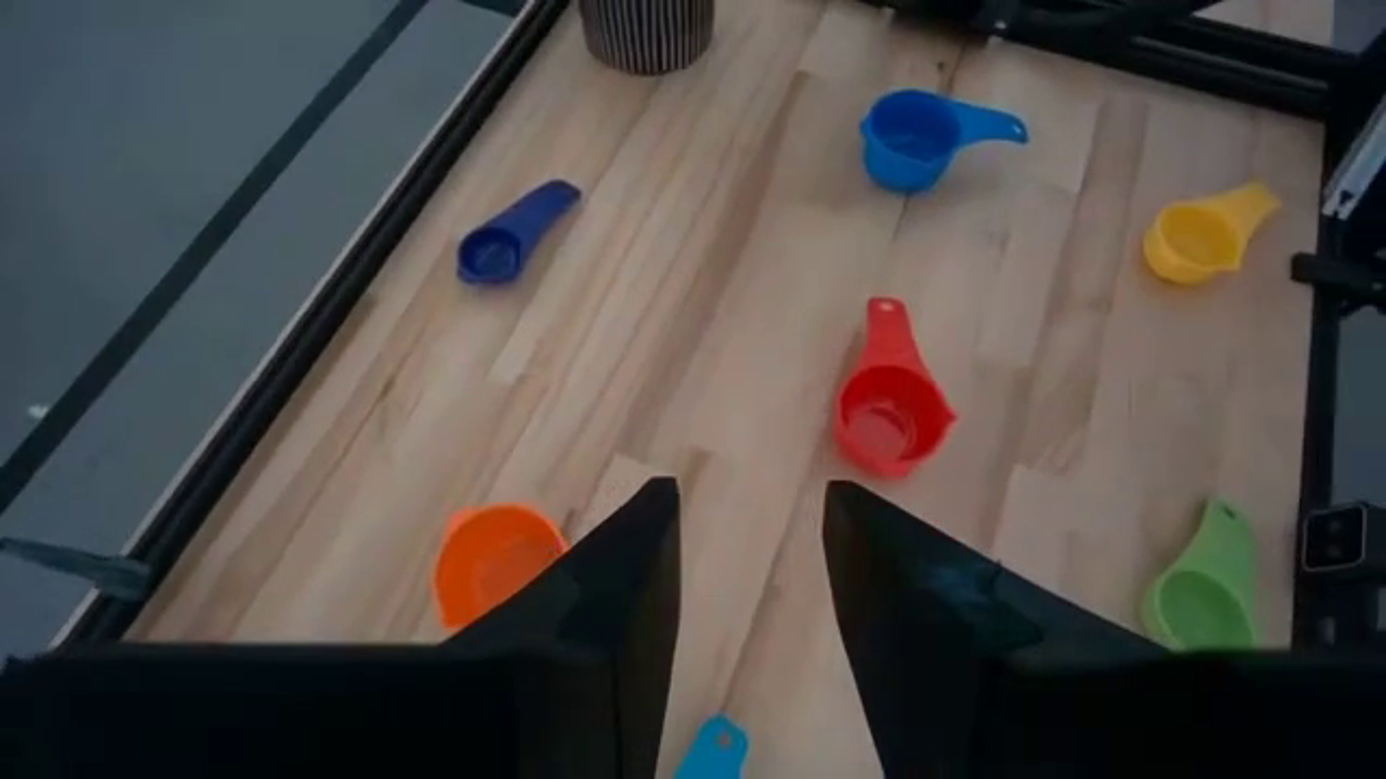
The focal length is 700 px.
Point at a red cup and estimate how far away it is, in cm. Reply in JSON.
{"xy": [893, 414], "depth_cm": 51.1}
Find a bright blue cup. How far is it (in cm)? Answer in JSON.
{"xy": [921, 126], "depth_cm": 59.4}
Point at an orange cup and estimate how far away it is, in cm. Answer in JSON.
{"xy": [503, 542], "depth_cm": 46.0}
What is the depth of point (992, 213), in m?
0.605
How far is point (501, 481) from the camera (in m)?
0.510
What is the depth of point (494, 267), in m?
0.576
